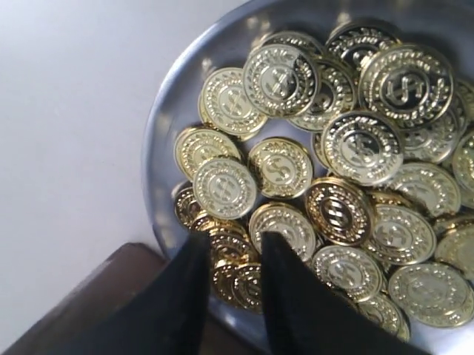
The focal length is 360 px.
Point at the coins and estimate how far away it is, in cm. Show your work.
Pixel: (362, 146)
Opposite edges: (336, 119), (387, 178)
Size in the image = sqrt((387 - 336)**2 + (178 - 119)**2) = 78 px
Real size ~ 3.3 cm
Distance = focal length * real size / size in the image = 360 * 3.3 / 78 = 15.2 cm
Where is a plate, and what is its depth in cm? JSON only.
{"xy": [153, 170], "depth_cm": 19.7}
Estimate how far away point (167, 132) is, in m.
0.189
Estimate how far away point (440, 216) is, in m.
0.157
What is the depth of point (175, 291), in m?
0.082
